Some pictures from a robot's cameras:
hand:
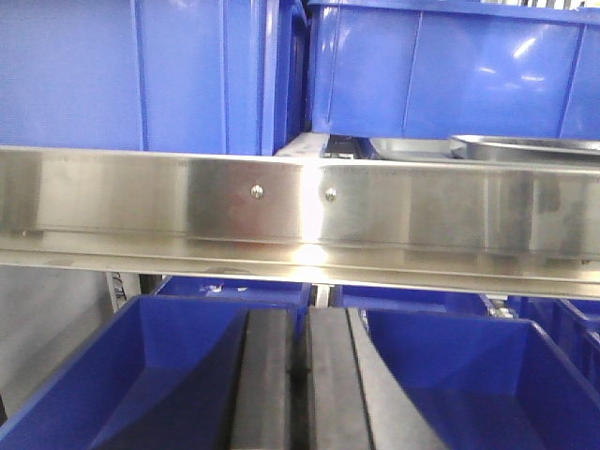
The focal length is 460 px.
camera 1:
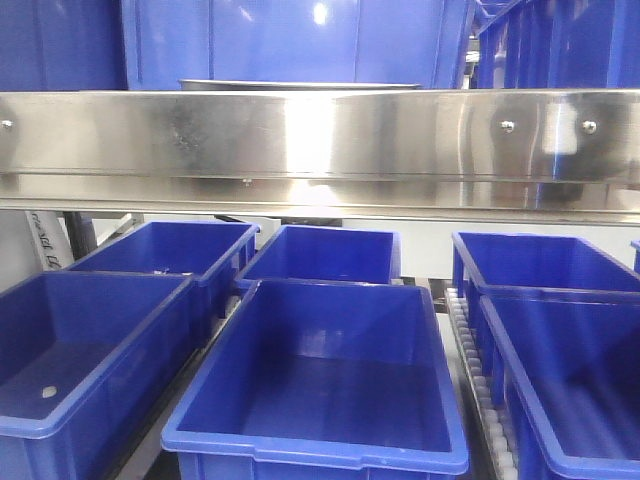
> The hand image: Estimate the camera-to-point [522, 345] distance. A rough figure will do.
87 centimeters
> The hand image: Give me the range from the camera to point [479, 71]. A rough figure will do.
58 centimeters
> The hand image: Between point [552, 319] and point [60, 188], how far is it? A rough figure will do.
86 centimeters
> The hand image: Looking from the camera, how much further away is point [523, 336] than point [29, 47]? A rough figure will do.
52 centimeters
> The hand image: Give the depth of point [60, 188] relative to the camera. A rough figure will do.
37 centimeters
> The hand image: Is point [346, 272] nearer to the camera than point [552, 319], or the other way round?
point [346, 272]
